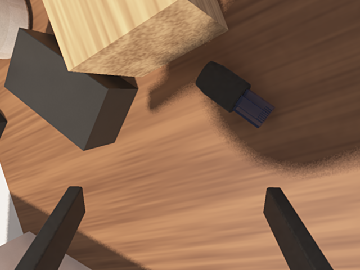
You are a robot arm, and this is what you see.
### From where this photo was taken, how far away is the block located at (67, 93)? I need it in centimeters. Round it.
I'd say 15 centimeters.

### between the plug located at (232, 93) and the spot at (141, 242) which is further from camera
The spot at (141, 242) lies farther out.

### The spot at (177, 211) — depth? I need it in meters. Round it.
It's roughly 0.17 meters from the lens.

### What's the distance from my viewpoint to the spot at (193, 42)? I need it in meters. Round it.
It's about 0.14 meters away.

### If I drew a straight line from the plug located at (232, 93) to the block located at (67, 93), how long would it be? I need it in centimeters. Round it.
About 9 centimeters apart.

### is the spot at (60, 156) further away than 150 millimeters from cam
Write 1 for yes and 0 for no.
1

